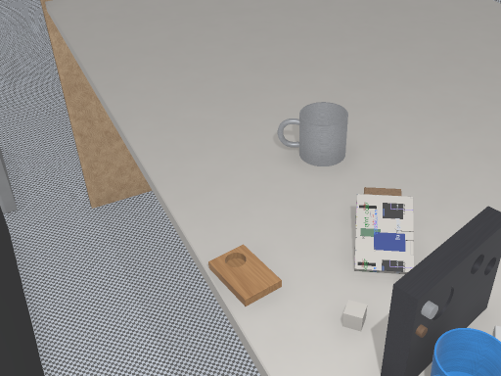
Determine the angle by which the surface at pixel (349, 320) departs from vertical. 1°
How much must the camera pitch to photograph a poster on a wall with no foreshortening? 37°
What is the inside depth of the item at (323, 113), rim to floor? 2.9 inches
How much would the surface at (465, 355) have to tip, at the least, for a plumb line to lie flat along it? 3°
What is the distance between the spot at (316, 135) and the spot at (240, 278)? 12.3 inches
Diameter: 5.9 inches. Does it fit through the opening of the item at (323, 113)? no
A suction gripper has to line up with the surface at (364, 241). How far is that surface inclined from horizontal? 27°
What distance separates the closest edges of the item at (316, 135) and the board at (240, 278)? 9.6 inches
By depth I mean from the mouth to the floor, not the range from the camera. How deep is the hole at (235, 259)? 0.4 inches
